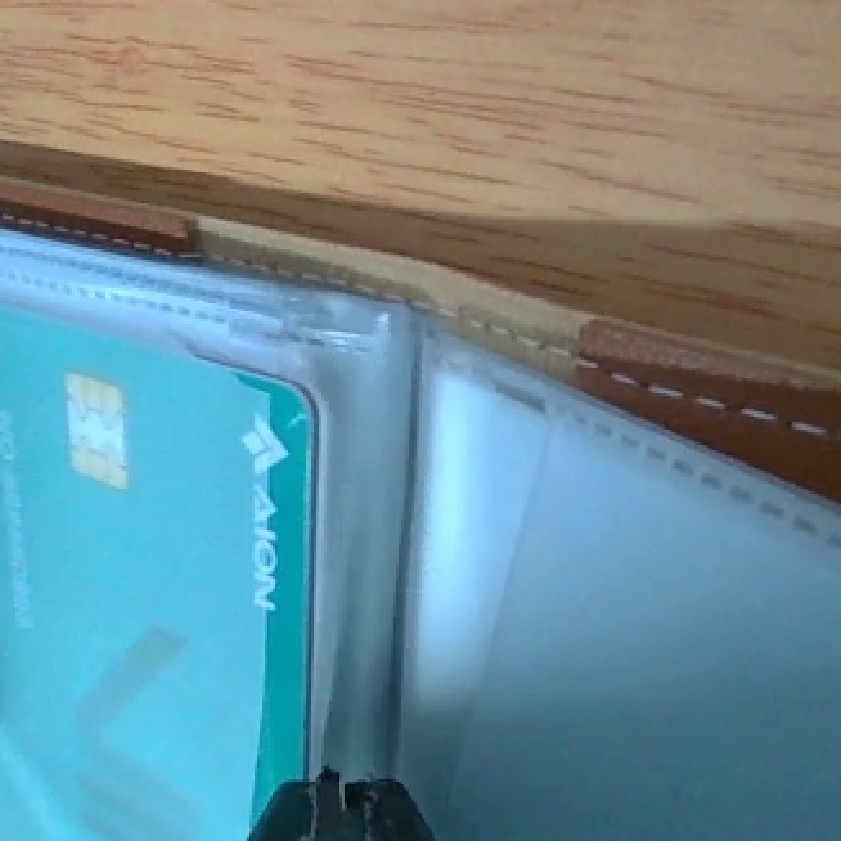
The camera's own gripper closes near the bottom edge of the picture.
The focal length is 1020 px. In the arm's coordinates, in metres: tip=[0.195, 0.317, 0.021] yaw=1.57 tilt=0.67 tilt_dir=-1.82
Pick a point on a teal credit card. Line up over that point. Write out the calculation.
Teal credit card: pixel (127, 482)
Spot straight below the gripper: (363, 816)
Gap right in the image ~ -0.026 m
Gap up in the image ~ 0.030 m
Image right, in the arm's axes = (cos(yaw), sin(yaw)) = (cos(1.57), sin(1.57)) = (0.001, 1.000)
Image up, in the arm's axes = (-sin(yaw), cos(yaw)) = (-1.000, 0.001)
Move = gap right * image right + gap up * image up = -0.026 * (0.001, 1.000) + 0.030 * (-1.000, 0.001) = (-0.030, -0.026) m
Goal = tip + move = (0.195, 0.317) + (-0.030, -0.026) = (0.165, 0.291) m
Distance to move = sqrt((-0.030)**2 + (-0.026)**2) = 0.040 m
Already lined up (within 0.02 m)? 0.040 >= 0.02, so no
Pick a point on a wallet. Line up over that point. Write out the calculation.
Wallet: pixel (749, 664)
Spot straight below the gripper: (363, 816)
Gap right in the image ~ 0.033 m
Gap up in the image ~ 0.027 m
Image right, in the arm's axes = (cos(yaw), sin(yaw)) = (cos(1.57), sin(1.57)) = (0.001, 1.000)
Image up, in the arm's axes = (-sin(yaw), cos(yaw)) = (-1.000, 0.001)
Move = gap right * image right + gap up * image up = 0.033 * (0.001, 1.000) + 0.027 * (-1.000, 0.001) = (-0.027, 0.033) m
Goal = tip + move = (0.195, 0.317) + (-0.027, 0.033) = (0.168, 0.350) m
Distance to move = sqrt((-0.027)**2 + 0.033**2) = 0.043 m
Already lined up (within 0.02 m)? 0.043 >= 0.02, so no
